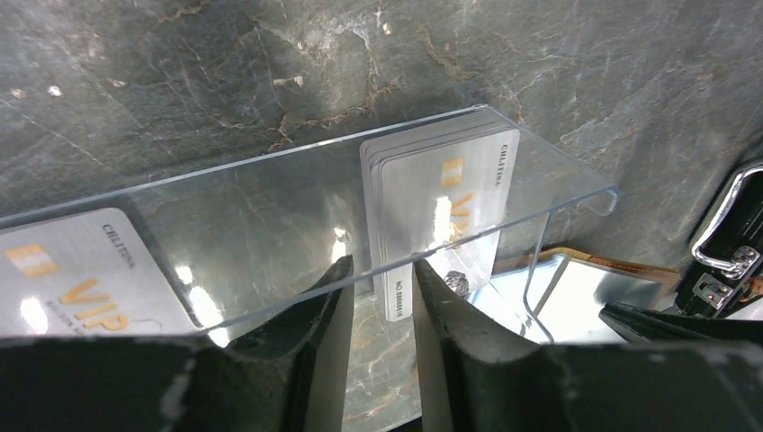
To put the metal handle where the whitish VIP credit card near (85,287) is, should it go right or left in the photo?
a) left
b) right

a

To end up at the whitish VIP credit card, does the metal handle have to move farther from the camera or closer to it?
a) closer
b) farther

a

